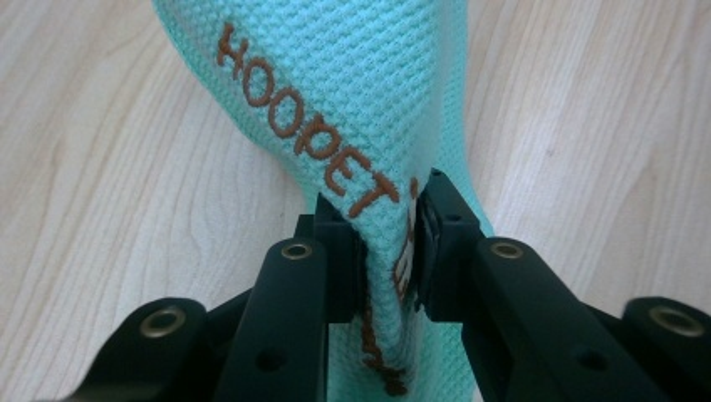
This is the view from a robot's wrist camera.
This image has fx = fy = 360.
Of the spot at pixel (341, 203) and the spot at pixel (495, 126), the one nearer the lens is the spot at pixel (341, 203).
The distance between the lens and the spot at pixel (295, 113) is 8 centimetres.
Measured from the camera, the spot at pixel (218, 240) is 14 centimetres away.
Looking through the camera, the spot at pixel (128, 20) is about 16 centimetres away.
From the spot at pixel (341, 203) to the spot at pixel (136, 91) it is 13 centimetres.
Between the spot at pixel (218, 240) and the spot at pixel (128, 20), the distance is 11 centimetres.
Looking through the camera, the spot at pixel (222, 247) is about 14 centimetres away.
